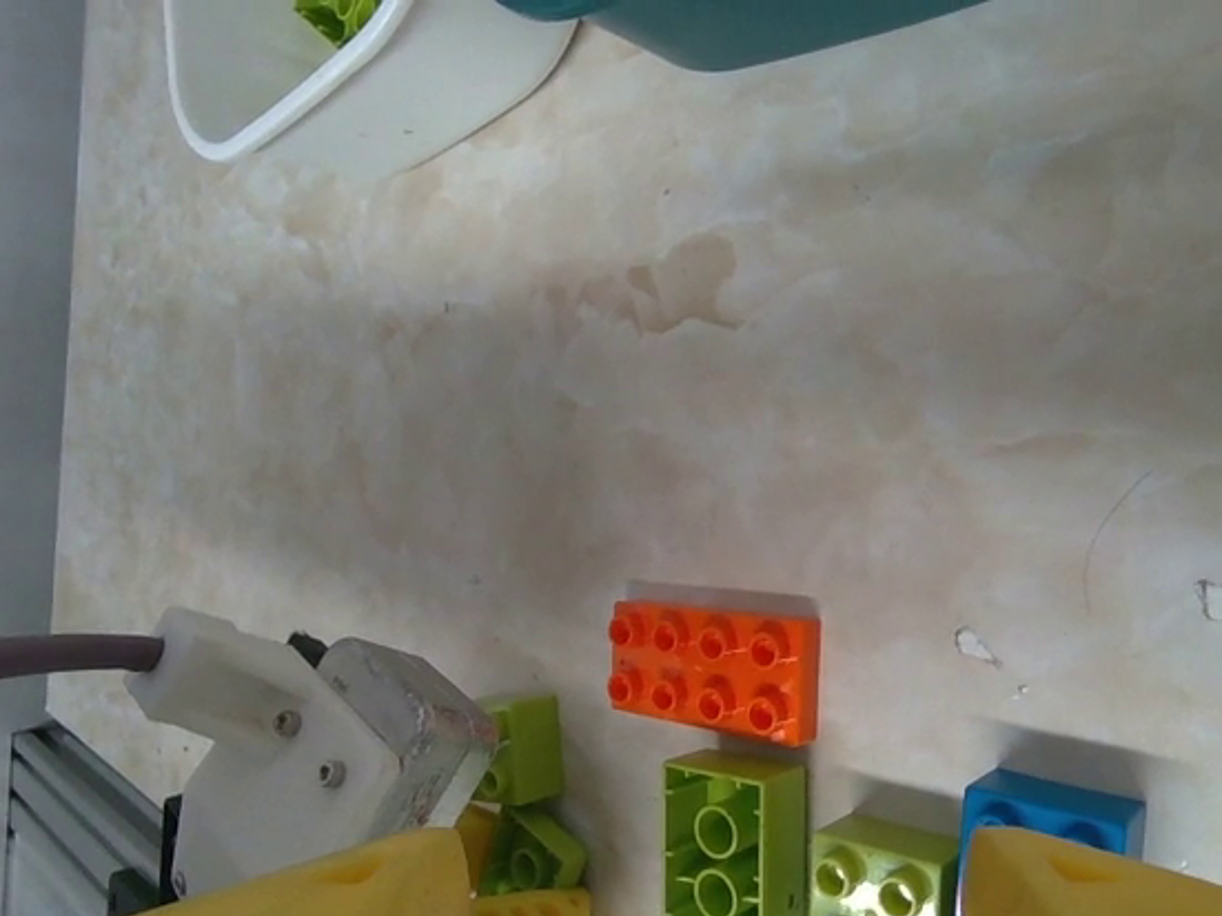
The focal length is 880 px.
Question: Which sideways nudge to the orange brick located at (721, 670) is the risky one with the blue brick located at (1016, 799) nearby, left or right from the camera's view?
[1] left [2] right
Answer: 2

Question: If you trim the photo inward from its left edge, which gets cut off first, the long green lego located at (737, 810) or the blue brick located at (1016, 799)?
[1] the blue brick [2] the long green lego
Answer: 2

Question: Suppose the image is a map with north at the bottom. Is the long green lego located at (737, 810) north of the orange brick located at (721, 670)?
[1] no [2] yes
Answer: 2

Question: If the arms must not cross, with one working from the image's left and the other from its right, which object goes to the left arm, the long green lego located at (737, 810) or the square lime brick located at (524, 775)?
[1] the square lime brick [2] the long green lego
Answer: 1

Question: Suppose a tracker confused the two and placed the square lime brick located at (524, 775) at the orange brick located at (721, 670)'s location. In the image, is its error toward the left or right?
[1] right [2] left
Answer: 1

